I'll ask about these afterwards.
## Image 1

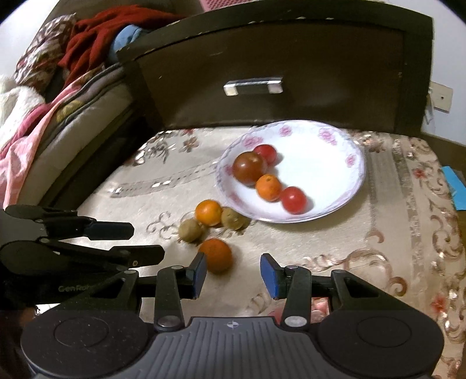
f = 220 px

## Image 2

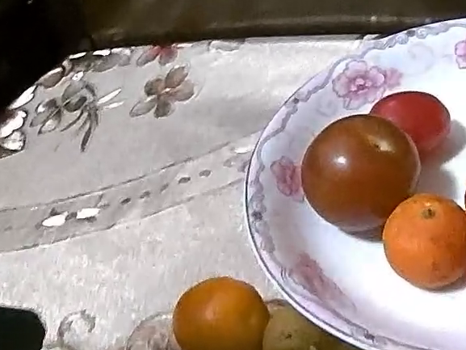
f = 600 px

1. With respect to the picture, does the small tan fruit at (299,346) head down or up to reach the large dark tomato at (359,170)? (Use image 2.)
up
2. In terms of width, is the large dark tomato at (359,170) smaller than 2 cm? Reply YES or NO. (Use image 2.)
NO
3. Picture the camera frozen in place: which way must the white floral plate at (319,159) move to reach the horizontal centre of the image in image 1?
left
